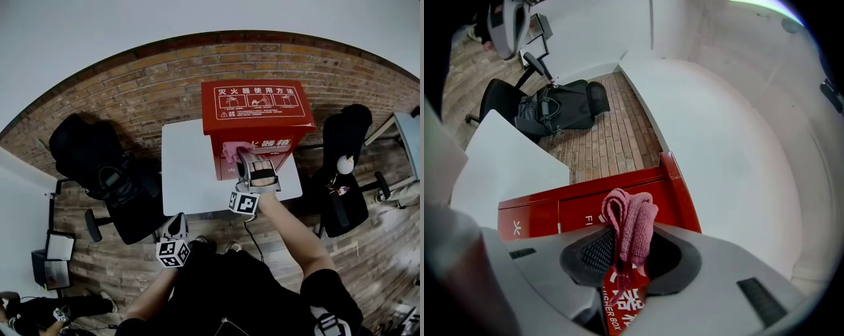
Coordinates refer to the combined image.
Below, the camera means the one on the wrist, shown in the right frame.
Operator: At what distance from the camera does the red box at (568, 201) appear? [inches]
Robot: Approximately 6.1 inches.
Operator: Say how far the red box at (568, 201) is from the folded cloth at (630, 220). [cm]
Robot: 13.1 centimetres or so.
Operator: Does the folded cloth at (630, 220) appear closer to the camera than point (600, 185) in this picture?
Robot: Yep
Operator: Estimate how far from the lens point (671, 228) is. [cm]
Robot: It's 8.0 centimetres away.
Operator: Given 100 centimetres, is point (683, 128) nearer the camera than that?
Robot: Yep
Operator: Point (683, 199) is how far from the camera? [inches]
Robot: It's 5.1 inches away.
